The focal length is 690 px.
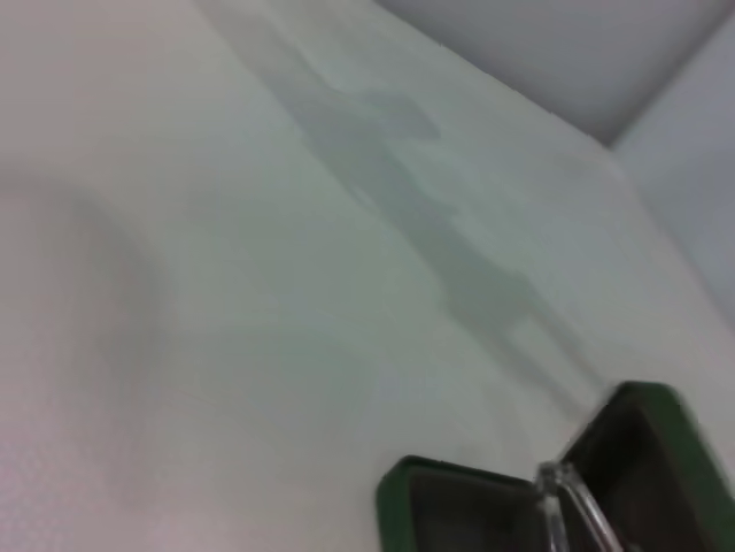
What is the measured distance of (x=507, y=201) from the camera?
1.633 ft

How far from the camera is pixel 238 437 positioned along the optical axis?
8.91 inches

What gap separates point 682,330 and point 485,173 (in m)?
0.184

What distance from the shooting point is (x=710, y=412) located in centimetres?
44.4

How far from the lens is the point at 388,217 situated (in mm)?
383

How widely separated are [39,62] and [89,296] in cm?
12.6

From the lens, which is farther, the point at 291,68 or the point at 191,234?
the point at 291,68

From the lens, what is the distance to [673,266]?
0.595 meters

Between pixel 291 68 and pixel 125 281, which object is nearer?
pixel 125 281

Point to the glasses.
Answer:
[565,504]

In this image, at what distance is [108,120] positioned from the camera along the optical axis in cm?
29.6

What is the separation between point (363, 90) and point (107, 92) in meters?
0.215

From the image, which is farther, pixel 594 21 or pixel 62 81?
pixel 594 21

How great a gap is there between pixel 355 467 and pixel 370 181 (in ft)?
0.646

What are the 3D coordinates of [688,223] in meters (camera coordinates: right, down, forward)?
(0.277, -0.048, 0.620)

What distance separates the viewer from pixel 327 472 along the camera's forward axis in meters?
0.238

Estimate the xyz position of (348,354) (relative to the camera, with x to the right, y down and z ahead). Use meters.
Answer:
(-0.011, 0.031, 0.285)

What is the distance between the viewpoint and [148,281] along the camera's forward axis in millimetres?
248
